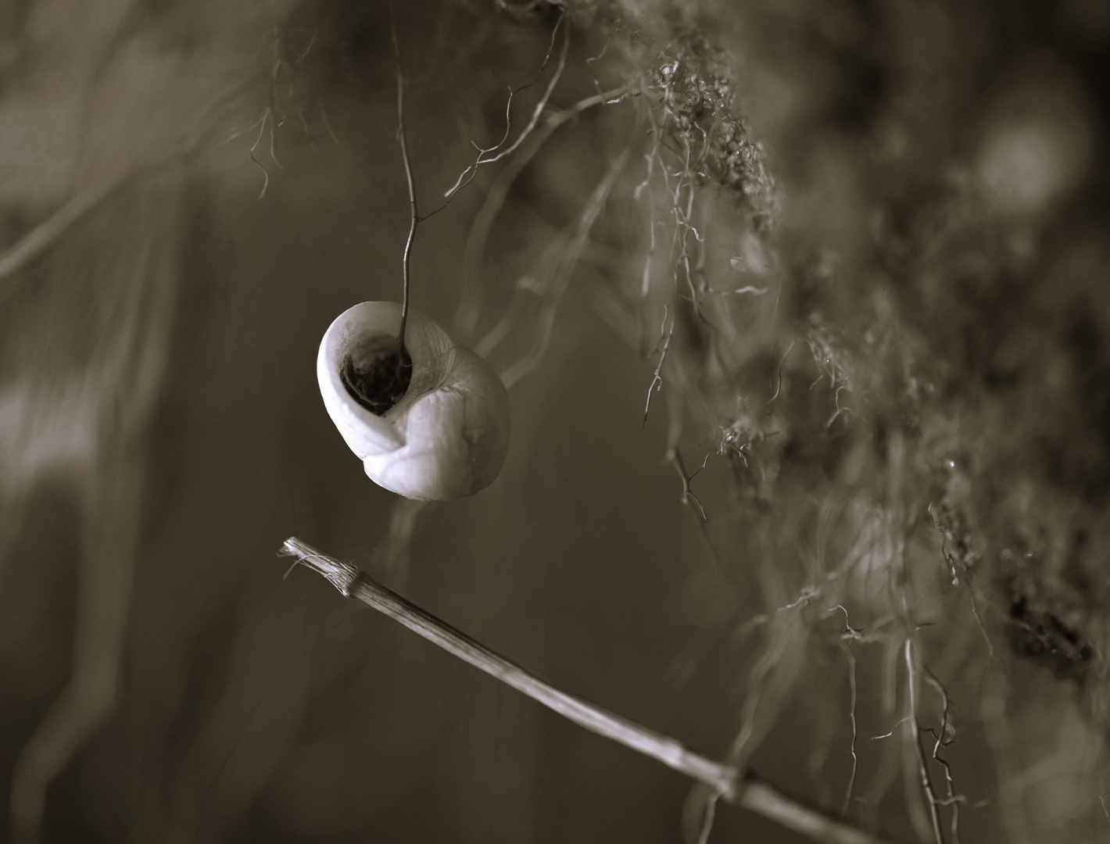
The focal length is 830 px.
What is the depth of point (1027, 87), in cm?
5.1
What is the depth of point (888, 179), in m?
0.056
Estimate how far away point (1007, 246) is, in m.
0.056
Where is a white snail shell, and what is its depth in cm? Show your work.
Position in the image: (427, 410)
Edges: (336, 317), (488, 484)
Apparent span = sqrt((488 - 336)**2 + (484 - 317)**2) = 226 px
Real span ~ 1.9 cm
Distance from the camera = focal length * real span / apparent span = 830 * 1.9 / 226 = 7.0 cm
